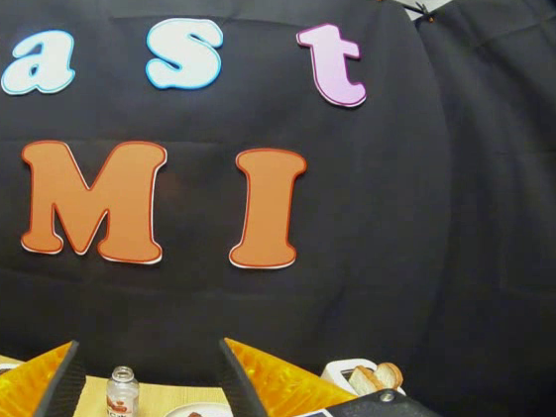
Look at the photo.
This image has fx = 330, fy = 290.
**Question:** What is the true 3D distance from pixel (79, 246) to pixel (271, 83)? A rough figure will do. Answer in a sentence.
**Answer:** It comes to 0.63 meters.

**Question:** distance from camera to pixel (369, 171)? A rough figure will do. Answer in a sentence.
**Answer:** It's 0.78 meters away.

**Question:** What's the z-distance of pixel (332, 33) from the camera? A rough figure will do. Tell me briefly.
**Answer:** Roughly 0.76 meters from the viewpoint.

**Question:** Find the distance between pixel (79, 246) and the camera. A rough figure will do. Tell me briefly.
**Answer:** Close to 0.61 meters.

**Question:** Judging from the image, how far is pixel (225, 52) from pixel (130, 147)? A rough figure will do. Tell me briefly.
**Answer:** About 0.35 meters, straight-line.

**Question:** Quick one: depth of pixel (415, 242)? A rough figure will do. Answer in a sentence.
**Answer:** It's roughly 0.83 meters from the lens.

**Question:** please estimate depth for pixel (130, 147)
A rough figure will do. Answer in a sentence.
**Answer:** It's about 0.63 meters away.

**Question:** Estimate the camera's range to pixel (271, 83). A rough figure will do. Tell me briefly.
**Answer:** Roughly 0.71 meters.

